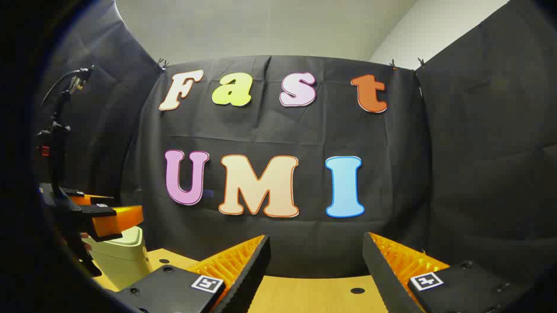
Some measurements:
Q1. Distance, the surface at (360, 302) to the surface at (297, 85) (cm)?
A1. 116.3

Q2. Find how much deeper the surface at (252, 186) is than the surface at (360, 302) in this image. I need it in cm.
A2. 35.1

Q3. depth from camera for the surface at (297, 85)
I need it in cm.
A3. 97.8

Q4. the camera and the surface at (283, 210) more than 30 cm apart? Answer yes or no.
A4. Yes.

Q5. From the surface at (252, 186), how far is the surface at (223, 242) (cm)?
A5. 31.7

